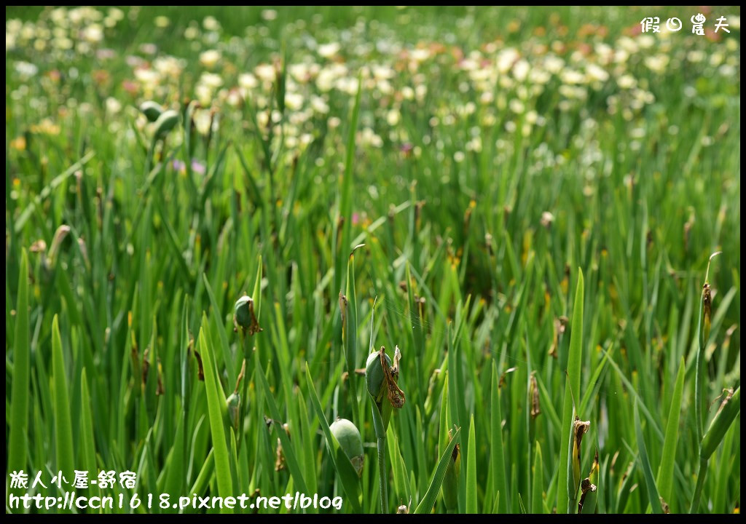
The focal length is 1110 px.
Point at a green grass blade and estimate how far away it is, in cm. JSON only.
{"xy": [568, 394], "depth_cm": 82.5}
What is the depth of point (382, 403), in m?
0.78
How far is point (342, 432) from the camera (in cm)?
80.1
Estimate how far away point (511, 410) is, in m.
1.17
